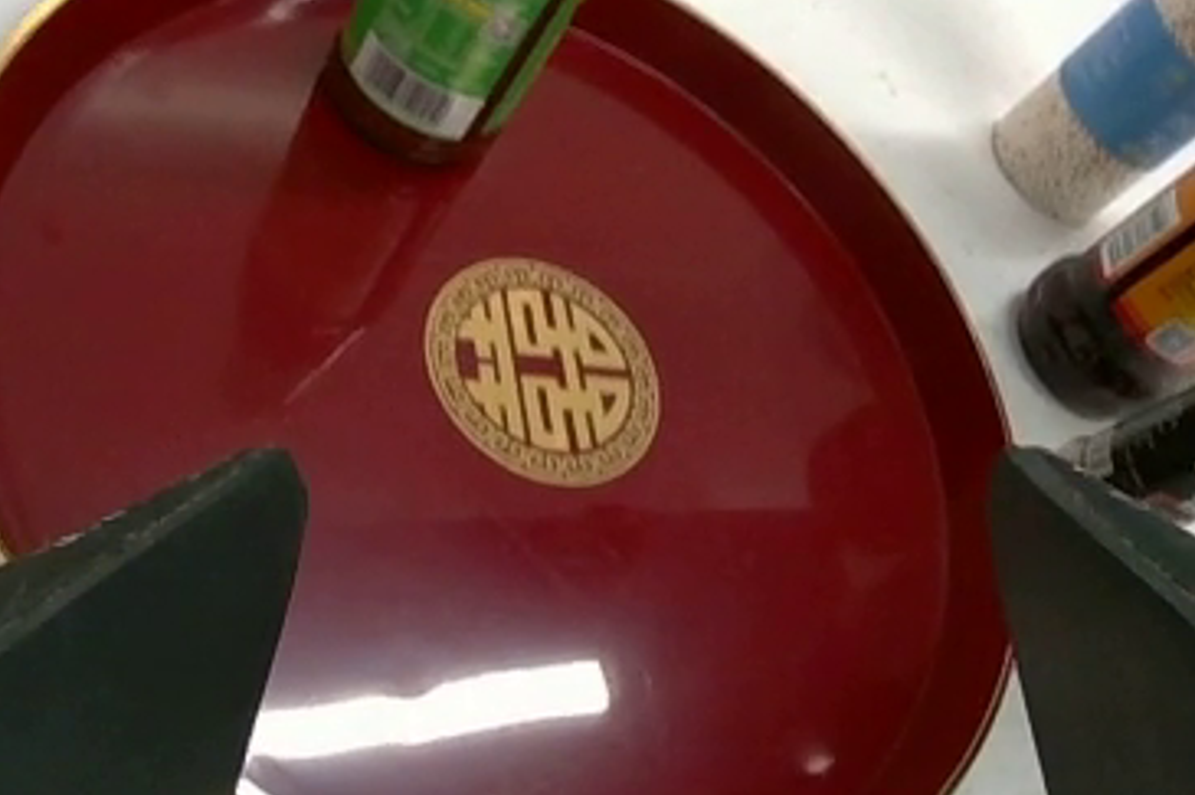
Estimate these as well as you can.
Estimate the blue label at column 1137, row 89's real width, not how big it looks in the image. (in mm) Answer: About 55mm, judging by the image.
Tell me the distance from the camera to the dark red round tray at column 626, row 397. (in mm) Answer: It's about 360mm away.
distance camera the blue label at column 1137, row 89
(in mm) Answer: 491mm.
